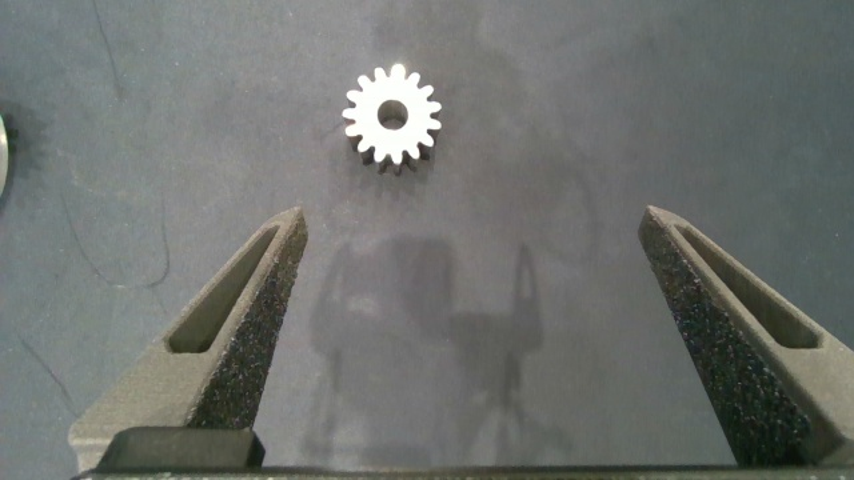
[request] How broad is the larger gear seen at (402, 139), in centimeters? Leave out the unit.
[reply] 4.7
